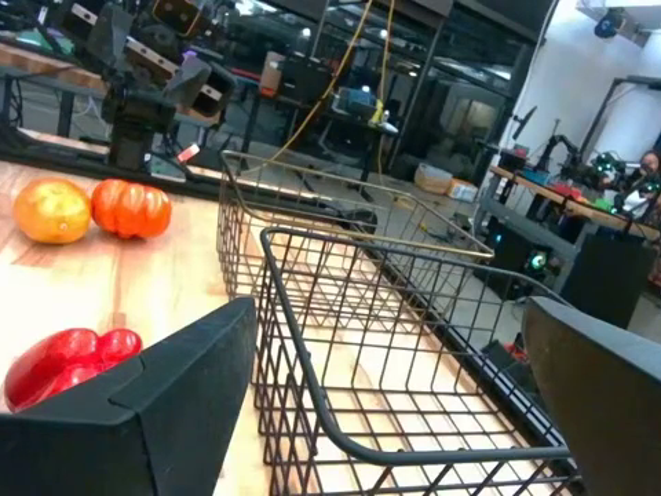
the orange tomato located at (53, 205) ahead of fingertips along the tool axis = 13 inches
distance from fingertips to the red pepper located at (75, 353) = 8 inches
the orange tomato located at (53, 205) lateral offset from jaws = left 12 inches
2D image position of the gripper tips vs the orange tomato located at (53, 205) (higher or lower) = lower
